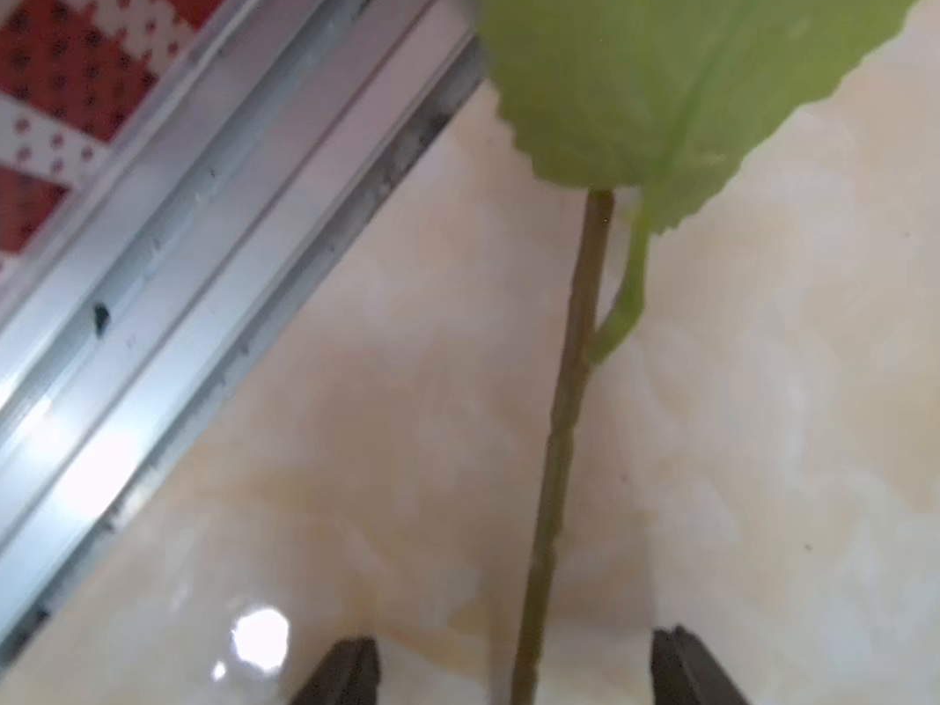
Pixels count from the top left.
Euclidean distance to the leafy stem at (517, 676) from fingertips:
0.9cm
